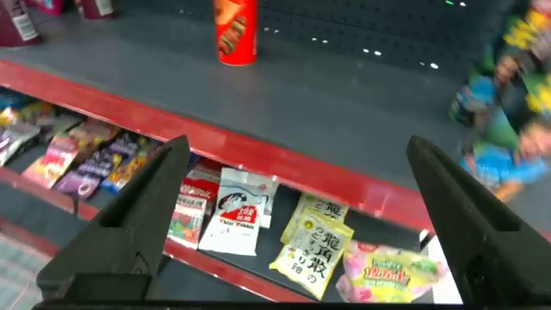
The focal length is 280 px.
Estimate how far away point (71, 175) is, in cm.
79.3
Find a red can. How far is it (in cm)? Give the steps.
Pixel: (232, 17)
Endpoints: (215, 32), (256, 32)
Span in the image = 256 − 215 = 41 px
Real span ≈ 6.2 cm
Distance = focal length × real span / span in the image = 280 × 6.2 / 41 = 42.3 cm
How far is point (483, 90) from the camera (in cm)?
34.8
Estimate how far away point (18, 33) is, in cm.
44.8
